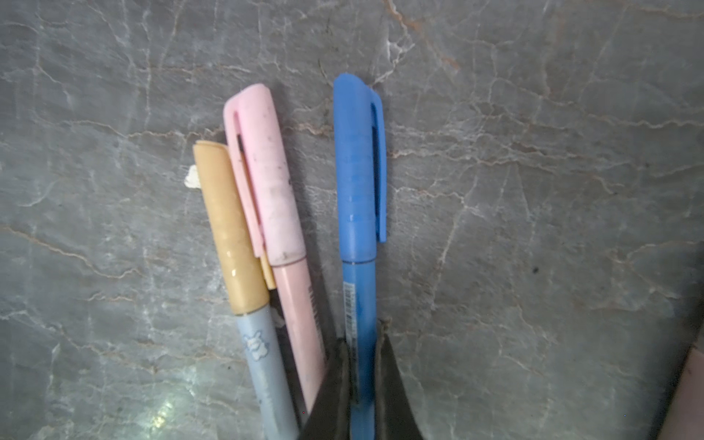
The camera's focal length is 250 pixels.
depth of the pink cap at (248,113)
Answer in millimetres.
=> The pink cap at (248,113) has a depth from the camera of 82 mm.
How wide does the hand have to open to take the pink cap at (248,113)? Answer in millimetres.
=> To grasp the pink cap at (248,113), the gripper must open about 18 mm.
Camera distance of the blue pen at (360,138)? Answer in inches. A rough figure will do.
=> The camera is separated from the blue pen at (360,138) by 3 in.
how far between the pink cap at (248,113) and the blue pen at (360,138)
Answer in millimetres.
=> A string stretched from the pink cap at (248,113) to the blue pen at (360,138) would measure 38 mm.
